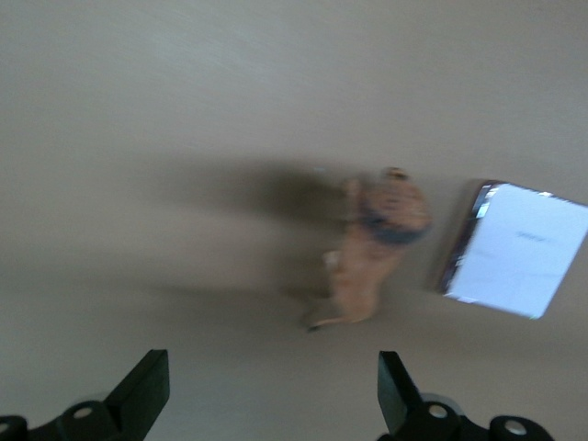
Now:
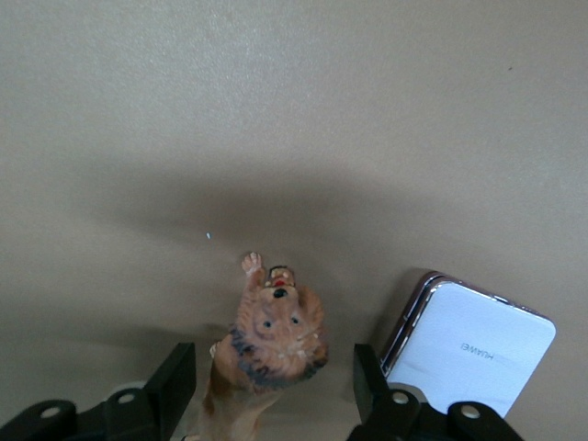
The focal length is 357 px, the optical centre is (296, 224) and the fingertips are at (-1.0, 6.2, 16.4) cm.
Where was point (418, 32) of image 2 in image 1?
out of view
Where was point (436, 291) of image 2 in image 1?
[495, 191]
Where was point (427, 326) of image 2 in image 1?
[489, 220]
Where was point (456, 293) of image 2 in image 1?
[511, 191]
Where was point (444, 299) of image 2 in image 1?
[501, 197]
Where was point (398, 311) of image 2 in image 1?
[462, 215]
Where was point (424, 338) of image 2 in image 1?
[488, 229]
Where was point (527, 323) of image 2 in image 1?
[570, 211]
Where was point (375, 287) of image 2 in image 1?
[443, 196]
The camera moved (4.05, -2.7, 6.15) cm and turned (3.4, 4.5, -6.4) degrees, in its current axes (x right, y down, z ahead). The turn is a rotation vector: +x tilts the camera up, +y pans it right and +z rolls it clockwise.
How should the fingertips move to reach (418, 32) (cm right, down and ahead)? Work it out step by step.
In image 1: out of view, so can't triangulate
Depth: about 15.7 cm
Right of the camera = (x - centre x) * depth / focal length = (418 - 296) * 15.7 / 357 = 5.4 cm
Down from the camera = (y - centre y) * depth / focal length = (32 - 224) * 15.7 / 357 = -8.4 cm
Offset = (right, down, depth) - fingertips = (5.4, -8.4, 15.7) - (-1.0, 6.2, 16.4) = (6.4, -14.6, -0.7) cm
Between the fingers? no
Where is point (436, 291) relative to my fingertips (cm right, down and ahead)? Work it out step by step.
In image 1: (495, 191)
Lens distortion: small
Corrected for the turn = (495, 191) rotated by (-3.4, -4.5, 6.4) degrees = (461, 233)
Parallax in y = 233 - 291 = -58 px
Pixels from centre = 233 - 224 = 9 px
Depth = (focal length * move down - pixels from centre * move ahead) / parallax = (357 * (-2.7) - 9 * 6.15) / (-58) = (-963.9 - 55.35) / (-58) = -1019.25 / (-58) = 17.6 cm
Right of the camera = (x - centre x) * depth / focal length = (436 - 296) * 17.6 / 357 = 6.9 cm
Down from the camera = (y - centre y) * depth / focal length = (291 - 224) * 17.6 / 357 = 3.3 cm
Offset = (right, down, depth) - fingertips = (6.9, 3.3, 17.6) - (-1.0, 6.2, 16.4) = (7.9, -2.9, 1.2) cm
Between the fingers? no
